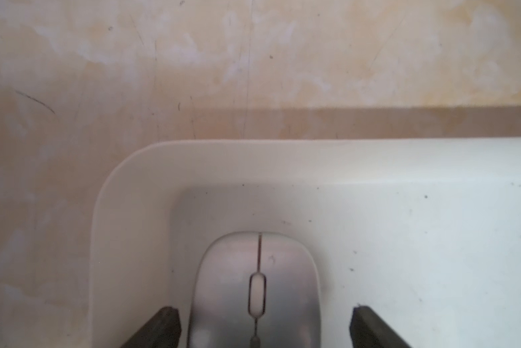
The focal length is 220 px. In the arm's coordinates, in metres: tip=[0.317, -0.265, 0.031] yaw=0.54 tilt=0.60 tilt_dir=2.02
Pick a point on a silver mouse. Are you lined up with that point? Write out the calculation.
Silver mouse: at (251, 259)
Spot straight below the gripper: (262, 320)
Gap right in the image ≈ -0.004 m
Gap up in the image ≈ 0.024 m
Image right, in the arm's axes = (cos(yaw), sin(yaw)) = (cos(0.54), sin(0.54)) = (0.858, 0.514)
Image up, in the arm's axes = (-sin(yaw), cos(yaw)) = (-0.514, 0.858)
Move = gap right × image right + gap up × image up = -0.004 × (0.858, 0.514) + 0.024 × (-0.514, 0.858) = (-0.016, 0.019) m
Goal = tip + move = (0.317, -0.265) + (-0.016, 0.019) = (0.301, -0.246) m
Length of the move = √((-0.016)² + 0.019²) = 0.025 m
Lined up (within 0.02 m)? 0.025 ≥ 0.02, so no
